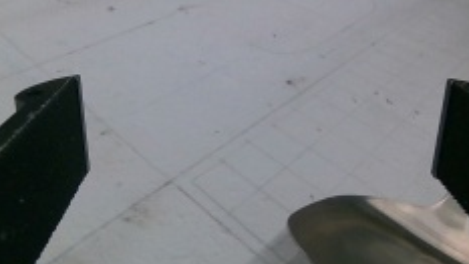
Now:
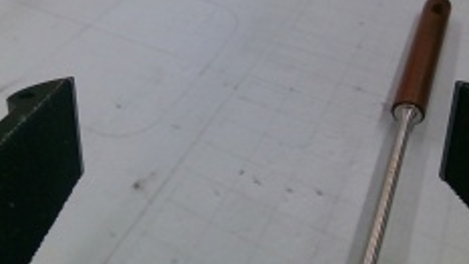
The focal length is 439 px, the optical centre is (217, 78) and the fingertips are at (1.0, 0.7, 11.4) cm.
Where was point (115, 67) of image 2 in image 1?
[272, 13]
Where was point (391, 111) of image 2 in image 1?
out of view
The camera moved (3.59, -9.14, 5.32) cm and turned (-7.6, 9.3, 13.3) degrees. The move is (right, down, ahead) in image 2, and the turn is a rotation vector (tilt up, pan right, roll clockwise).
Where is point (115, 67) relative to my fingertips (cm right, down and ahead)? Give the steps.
Same point in image 1: (272, 13)
Lens distortion: small
Corrected for the turn = (272, 13) rotated by (7.6, -9.3, -13.3) degrees = (178, -50)
Shift in y = -50 - 67 = -117 px
Pixels from centre = -50 - 78 = -128 px
Depth = (focal length * move down - pixels from centre * move ahead) / shift = (439 * (-9.14) - (-128) * 5.32) / (-117) = (-4012.46 - (-680.96)) / (-117) = -3331.5 / (-117) = 28.5 cm
Right of the camera = (x - centre x) * depth / focal length = (115 - 217) * 28.5 / 439 = -6.6 cm
Down from the camera = (y - centre y) * depth / focal length = (67 - 78) * 28.5 / 439 = -0.7 cm
From the fingertips = (right, down, depth) - fingertips = (-6.6, -0.7, 28.5) - (1.0, 0.7, 11.4) = (-7.6, -1.4, 17.1) cm
Is that point where the fingertips would close? no
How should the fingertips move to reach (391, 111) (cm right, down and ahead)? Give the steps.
Same point in image 1: out of view, so can't triangulate
Depth ≈ 23.4 cm
Right of the camera = (x - centre x) * depth / focal length = (391 - 217) * 23.4 / 439 = 9.3 cm
Down from the camera = (y - centre y) * depth / focal length = (111 - 78) * 23.4 / 439 = 1.8 cm
From the fingertips = (right, down, depth) - fingertips = (9.3, 1.8, 23.4) - (1.0, 0.7, 11.4) = (8.3, 1.1, 12.0) cm
Is that point where the fingertips would close? no
